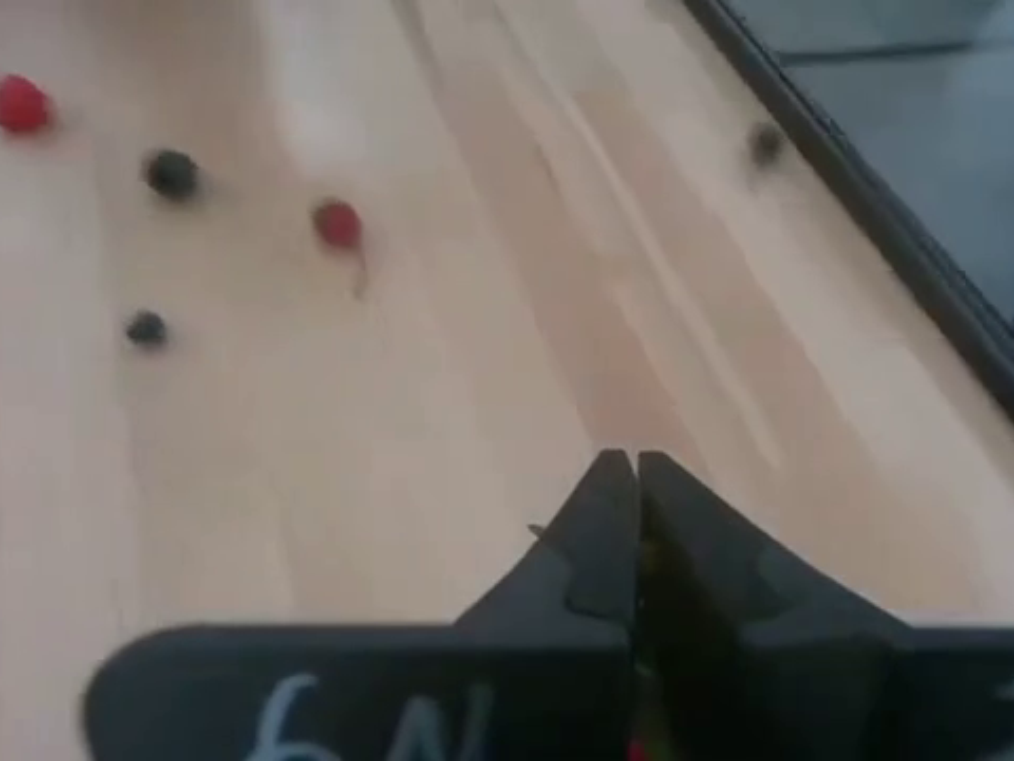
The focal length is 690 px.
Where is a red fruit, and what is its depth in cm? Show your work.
Location: (20, 104)
Edge pixels: (21, 77), (21, 134)
Apparent size = 134 - 77 = 57 px
Physical size ≈ 2.8 cm
Depth = focal length · physical size / apparent size = 690 · 2.8 / 57 = 33.9 cm
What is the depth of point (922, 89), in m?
2.23
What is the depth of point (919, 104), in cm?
217.5
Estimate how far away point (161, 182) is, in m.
0.34
